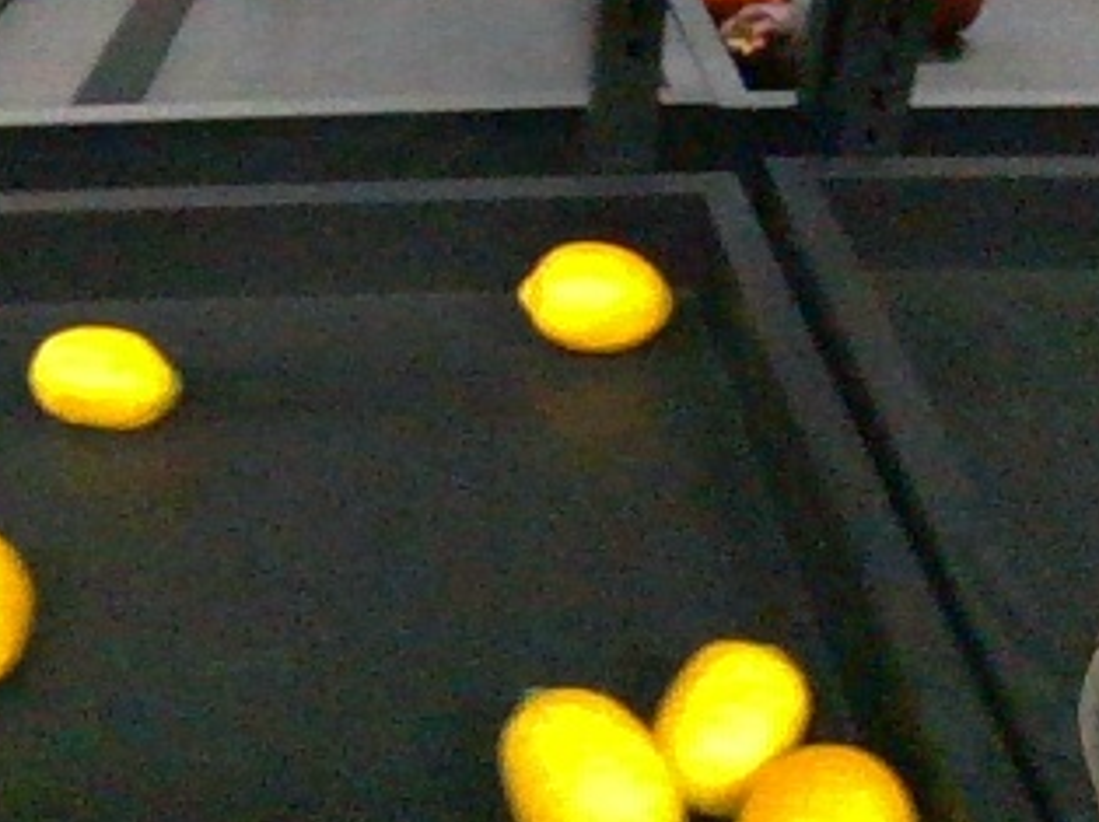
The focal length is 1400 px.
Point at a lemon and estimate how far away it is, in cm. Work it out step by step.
Pixel: (593, 295)
Edges: (519, 297), (673, 297)
Apparent span = 673 - 519 = 154 px
Actual span ≈ 9.7 cm
Distance = focal length * actual span / apparent span = 1400 * 9.7 / 154 = 88.2 cm
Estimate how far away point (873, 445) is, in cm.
70.2
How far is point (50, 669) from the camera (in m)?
0.667
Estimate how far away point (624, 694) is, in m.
0.648
